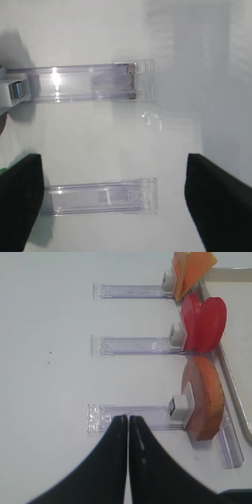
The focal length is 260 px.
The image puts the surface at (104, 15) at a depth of 22.1cm.
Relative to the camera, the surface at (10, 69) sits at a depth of 23.4cm.
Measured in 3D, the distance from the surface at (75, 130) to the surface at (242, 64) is 16.9cm.
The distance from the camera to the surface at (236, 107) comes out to 25.1cm.
